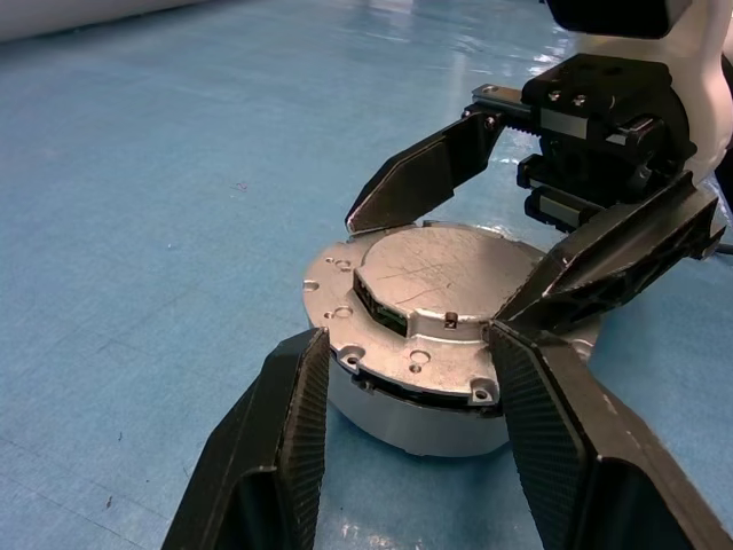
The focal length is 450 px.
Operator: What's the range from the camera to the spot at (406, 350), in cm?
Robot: The spot at (406, 350) lies at roughly 12.8 centimetres from the camera.
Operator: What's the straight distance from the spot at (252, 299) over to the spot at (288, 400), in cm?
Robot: The 3D distance between the spot at (252, 299) and the spot at (288, 400) comes to 12.4 centimetres.
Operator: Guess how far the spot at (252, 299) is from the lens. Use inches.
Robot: In camera coordinates, the spot at (252, 299) has a depth of 7.6 inches.
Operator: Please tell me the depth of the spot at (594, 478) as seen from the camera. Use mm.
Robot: From the viewpoint of this photo, the spot at (594, 478) is 64 millimetres away.
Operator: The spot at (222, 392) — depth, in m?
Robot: The camera sees the spot at (222, 392) at a depth of 0.159 metres.
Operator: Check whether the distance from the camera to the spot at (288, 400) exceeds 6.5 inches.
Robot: No
